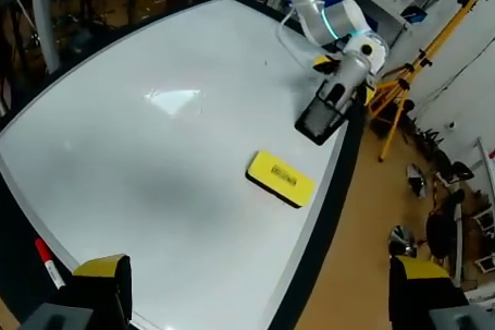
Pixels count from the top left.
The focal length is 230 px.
1. What's your best estimate of how long the eraser located at (282, 178) is?
I'd put the eraser located at (282, 178) at 4.6in.
2. What's the camera's distance to the eraser located at (282, 178)?
The eraser located at (282, 178) sits about 14.4in away.
